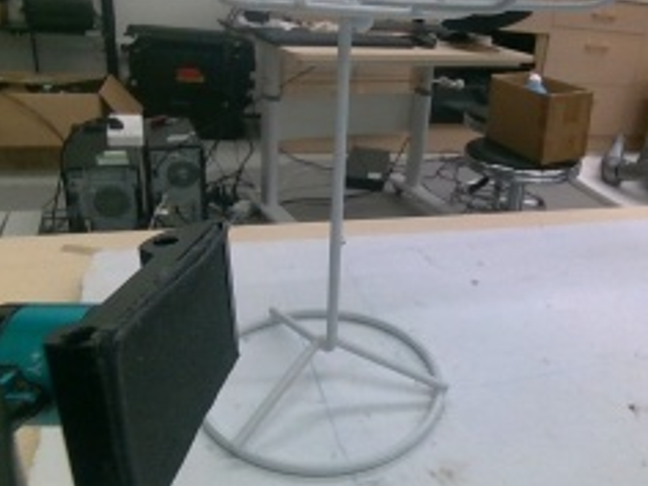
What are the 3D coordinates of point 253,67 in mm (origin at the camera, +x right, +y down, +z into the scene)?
(-309, -801, 2742)

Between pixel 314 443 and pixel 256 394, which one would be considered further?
pixel 256 394

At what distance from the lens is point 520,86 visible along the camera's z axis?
1.44 metres

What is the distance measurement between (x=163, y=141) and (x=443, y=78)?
122.7 centimetres

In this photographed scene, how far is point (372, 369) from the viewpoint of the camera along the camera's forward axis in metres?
0.35

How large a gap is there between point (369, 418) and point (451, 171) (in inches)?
91.50

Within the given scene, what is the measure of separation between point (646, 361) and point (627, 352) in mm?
13

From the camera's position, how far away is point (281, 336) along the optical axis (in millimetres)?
377

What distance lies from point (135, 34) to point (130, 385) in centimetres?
288.6

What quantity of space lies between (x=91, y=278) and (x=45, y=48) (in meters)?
2.82

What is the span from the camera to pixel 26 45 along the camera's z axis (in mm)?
2856

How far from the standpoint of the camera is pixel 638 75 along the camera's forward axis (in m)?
2.78

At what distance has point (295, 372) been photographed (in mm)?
329

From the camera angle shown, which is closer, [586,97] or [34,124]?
[586,97]

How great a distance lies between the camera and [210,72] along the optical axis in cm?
272.1

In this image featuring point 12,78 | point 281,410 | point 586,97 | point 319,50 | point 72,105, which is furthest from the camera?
point 12,78

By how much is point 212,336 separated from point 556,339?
34.5 cm

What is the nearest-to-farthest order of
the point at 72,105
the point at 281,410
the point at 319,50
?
the point at 281,410, the point at 319,50, the point at 72,105

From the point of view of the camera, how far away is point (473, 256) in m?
0.49

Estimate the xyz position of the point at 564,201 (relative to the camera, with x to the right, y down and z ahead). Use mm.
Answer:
(986, -168, 2330)

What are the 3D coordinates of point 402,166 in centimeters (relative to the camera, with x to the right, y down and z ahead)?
(34.2, -33.1, 253.4)

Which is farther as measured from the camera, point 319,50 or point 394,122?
point 394,122

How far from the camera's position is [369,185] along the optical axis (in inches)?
93.06
